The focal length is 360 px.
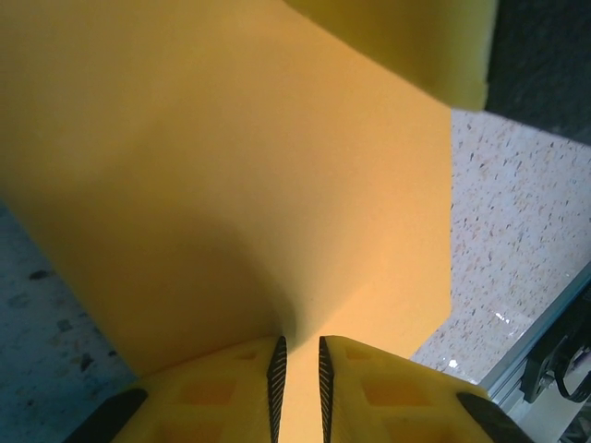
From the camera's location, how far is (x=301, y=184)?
2.99 inches

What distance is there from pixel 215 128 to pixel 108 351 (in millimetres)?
45

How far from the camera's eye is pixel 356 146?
82 millimetres

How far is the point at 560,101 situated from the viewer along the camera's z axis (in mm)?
35

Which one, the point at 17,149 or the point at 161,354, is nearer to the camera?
the point at 17,149

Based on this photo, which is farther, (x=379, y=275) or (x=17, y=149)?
(x=379, y=275)

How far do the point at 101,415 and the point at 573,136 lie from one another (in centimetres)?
7.3

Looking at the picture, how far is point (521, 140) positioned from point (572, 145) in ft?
0.179

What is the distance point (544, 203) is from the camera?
0.169 meters

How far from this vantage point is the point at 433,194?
10.9 cm

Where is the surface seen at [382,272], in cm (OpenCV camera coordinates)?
(2.6, 1.5, 10.7)

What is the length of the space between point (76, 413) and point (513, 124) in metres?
0.146

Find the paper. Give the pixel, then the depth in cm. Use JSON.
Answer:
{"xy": [232, 166], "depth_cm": 6.5}

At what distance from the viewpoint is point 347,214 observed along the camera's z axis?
0.088 metres

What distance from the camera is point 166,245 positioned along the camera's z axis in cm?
6.3

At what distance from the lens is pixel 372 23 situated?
42 mm

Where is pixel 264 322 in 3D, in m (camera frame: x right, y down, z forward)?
(-0.007, 0.024, 0.085)

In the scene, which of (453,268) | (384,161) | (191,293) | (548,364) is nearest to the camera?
(191,293)
